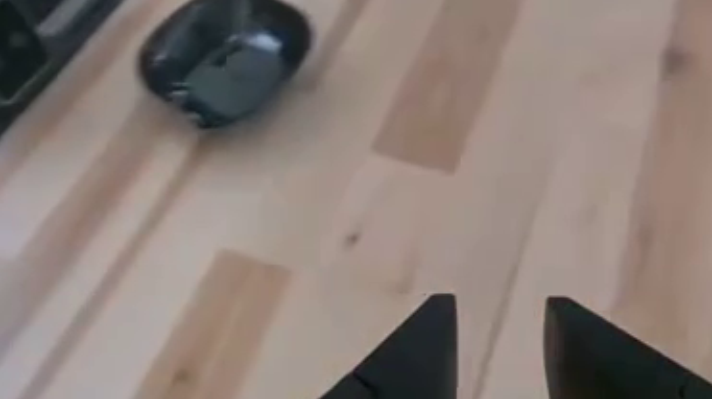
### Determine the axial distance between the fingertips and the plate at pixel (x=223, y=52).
0.244 m

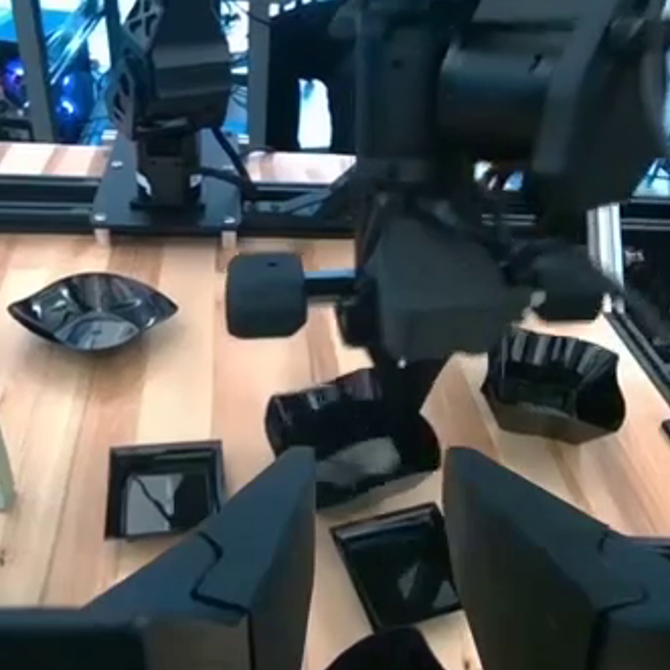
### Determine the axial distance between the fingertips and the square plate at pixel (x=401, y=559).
0.188 m

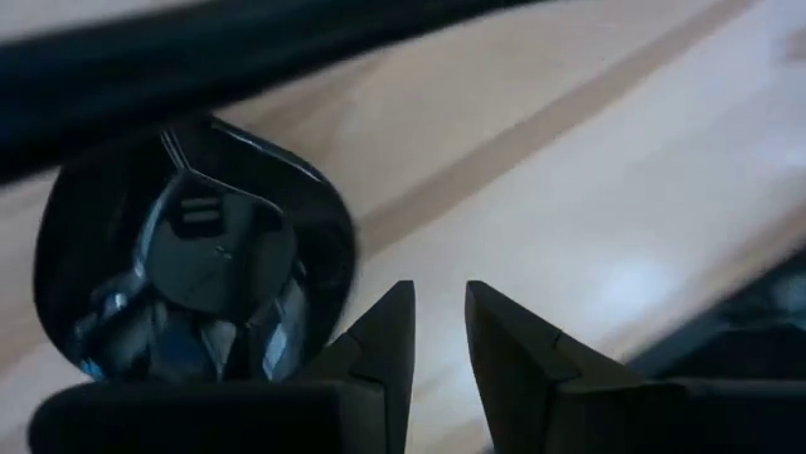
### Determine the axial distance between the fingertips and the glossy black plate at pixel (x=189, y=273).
0.018 m

